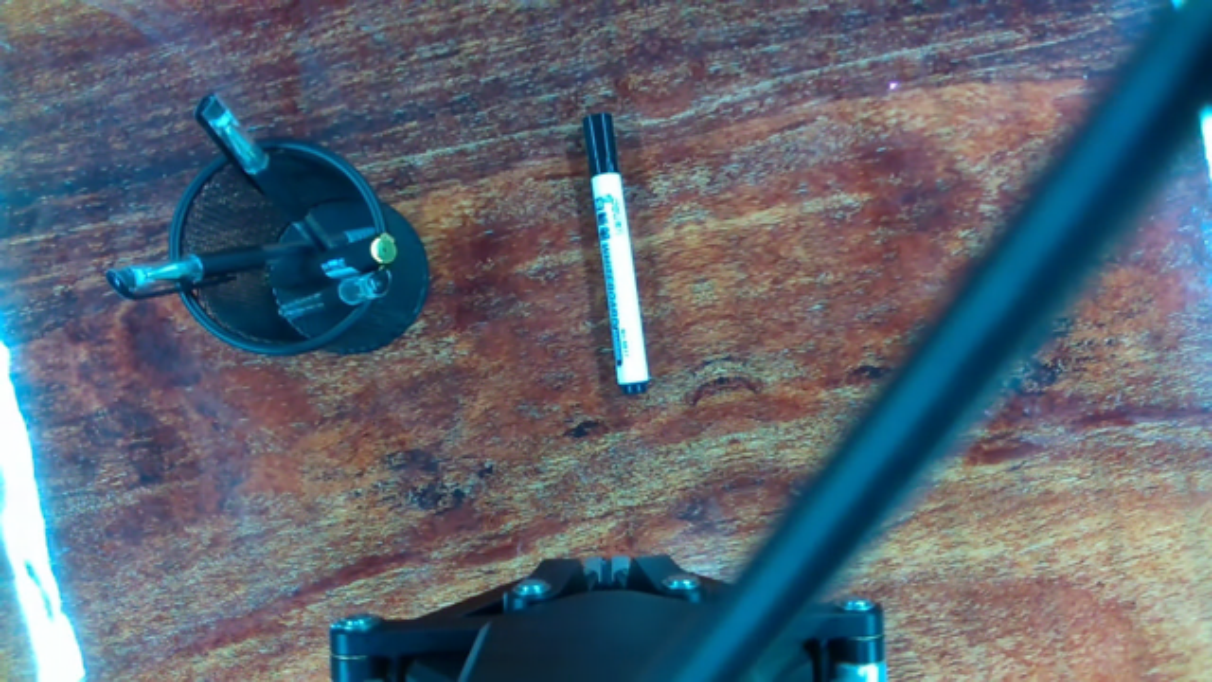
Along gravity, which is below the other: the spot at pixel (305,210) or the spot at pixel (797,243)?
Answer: The spot at pixel (797,243) is lower.
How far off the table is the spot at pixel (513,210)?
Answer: It's 0.0 centimeters up.
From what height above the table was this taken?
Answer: It's 45.2 centimeters up.
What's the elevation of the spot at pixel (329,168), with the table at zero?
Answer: It's 9.3 centimeters up.
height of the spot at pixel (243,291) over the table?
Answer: It's 6.7 centimeters up.
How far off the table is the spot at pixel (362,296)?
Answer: It's 11.9 centimeters up.
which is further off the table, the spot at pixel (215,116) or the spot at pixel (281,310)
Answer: The spot at pixel (215,116) is higher.
